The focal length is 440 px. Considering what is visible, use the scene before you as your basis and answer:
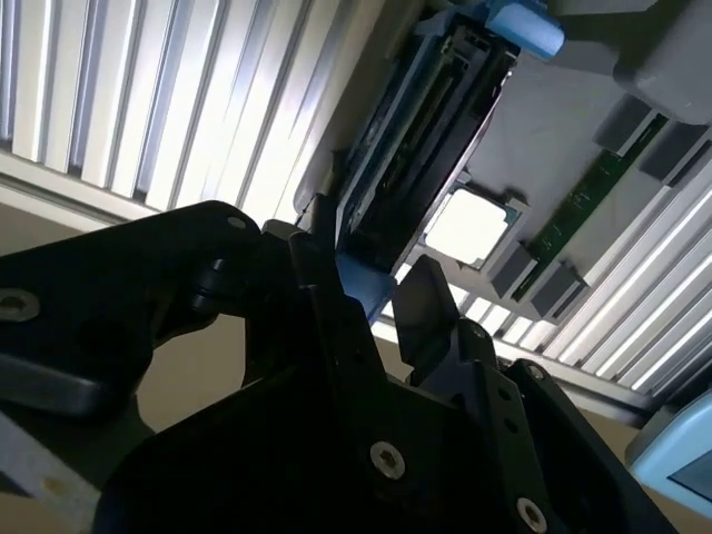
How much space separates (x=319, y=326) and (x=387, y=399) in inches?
0.73

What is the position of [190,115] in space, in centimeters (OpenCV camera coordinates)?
(-9.8, -9.2, 25.8)

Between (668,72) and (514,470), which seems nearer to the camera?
(514,470)

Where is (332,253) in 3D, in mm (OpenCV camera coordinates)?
(-7, -5, 117)

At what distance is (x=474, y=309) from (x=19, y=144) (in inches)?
12.65

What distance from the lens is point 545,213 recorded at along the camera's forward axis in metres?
0.29

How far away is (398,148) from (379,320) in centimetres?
22.2

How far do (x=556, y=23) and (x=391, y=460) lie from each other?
95 millimetres

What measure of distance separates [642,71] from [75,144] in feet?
0.96

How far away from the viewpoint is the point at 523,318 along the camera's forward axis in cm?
34.0

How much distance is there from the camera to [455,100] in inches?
4.42

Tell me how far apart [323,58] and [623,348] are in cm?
32.1

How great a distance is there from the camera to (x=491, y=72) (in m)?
0.11

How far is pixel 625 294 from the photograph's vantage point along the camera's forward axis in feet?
1.09

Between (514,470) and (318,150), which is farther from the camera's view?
(318,150)

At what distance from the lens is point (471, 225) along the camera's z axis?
276 millimetres

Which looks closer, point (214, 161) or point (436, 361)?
point (436, 361)

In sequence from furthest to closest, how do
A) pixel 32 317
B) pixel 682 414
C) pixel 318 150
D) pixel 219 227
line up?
pixel 682 414 > pixel 318 150 > pixel 219 227 > pixel 32 317

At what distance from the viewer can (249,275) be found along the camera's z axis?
98mm

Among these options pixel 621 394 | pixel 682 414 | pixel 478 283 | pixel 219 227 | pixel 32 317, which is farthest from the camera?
pixel 621 394

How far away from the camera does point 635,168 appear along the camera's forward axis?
0.27 metres

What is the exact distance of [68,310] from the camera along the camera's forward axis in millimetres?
65

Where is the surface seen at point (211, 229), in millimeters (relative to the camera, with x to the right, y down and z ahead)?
(-32, -9, 96)
